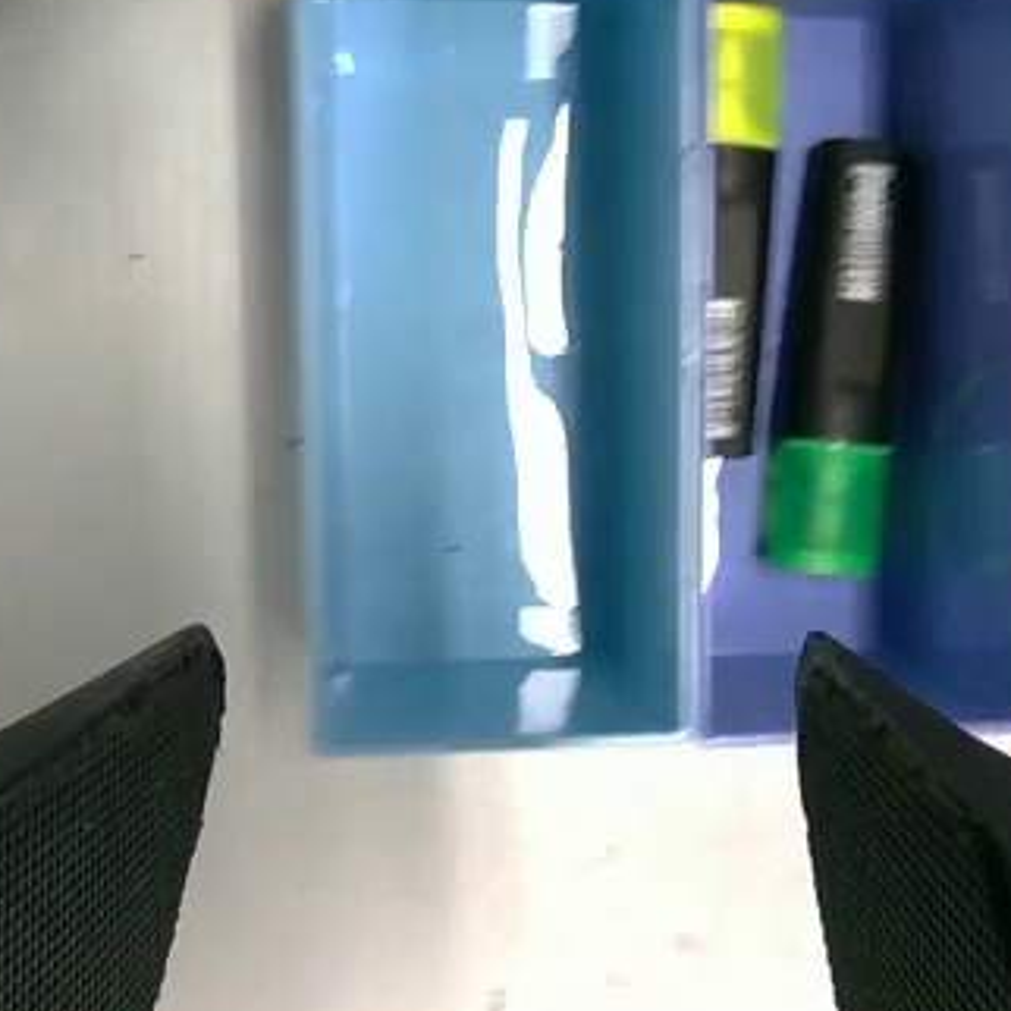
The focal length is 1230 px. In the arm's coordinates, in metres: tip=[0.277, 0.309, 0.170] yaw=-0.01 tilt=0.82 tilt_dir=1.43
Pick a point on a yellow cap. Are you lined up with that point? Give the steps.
Yellow cap: at (745, 76)
Spot straight below the gripper: (441, 545)
Error right in the image ≈ 0.068 m
Error up in the image ≈ 0.110 m
Image right, in the arm's axes = (cos(yaw), sin(yaw)) = (cos(-0.01), sin(-0.01)) = (1.000, -0.010)
Image up, in the arm's axes = (-sin(yaw), cos(yaw)) = (0.010, 1.000)
Move = error right × image right + error up × image up = 0.068 × (1.000, -0.010) + 0.110 × (0.010, 1.000) = (0.069, 0.109) m
Goal = tip + move = (0.277, 0.309) + (0.069, 0.109) = (0.346, 0.418) m
Distance to move = √(0.069² + 0.109²) = 0.129 m
Lined up (within 0.02 m)? 0.129 ≥ 0.02, so no
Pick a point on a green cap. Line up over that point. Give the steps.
Green cap: at (827, 510)
Spot straight below the gripper: (441, 545)
Error right in the image ≈ 0.091 m
Error up in the image ≈ 0.010 m
Image right, in the arm's axes = (cos(yaw), sin(yaw)) = (cos(-0.01), sin(-0.01)) = (1.000, -0.010)
Image up, in the arm's axes = (-sin(yaw), cos(yaw)) = (0.010, 1.000)
Move = error right × image right + error up × image up = 0.091 × (1.000, -0.010) + 0.010 × (0.010, 1.000) = (0.091, 0.009) m
Goal = tip + move = (0.277, 0.309) + (0.091, 0.009) = (0.368, 0.318) m
Distance to move = √(0.091² + 0.009²) = 0.091 m
Lined up before moving (within 0.02 m)? 0.091 ≥ 0.02, so no
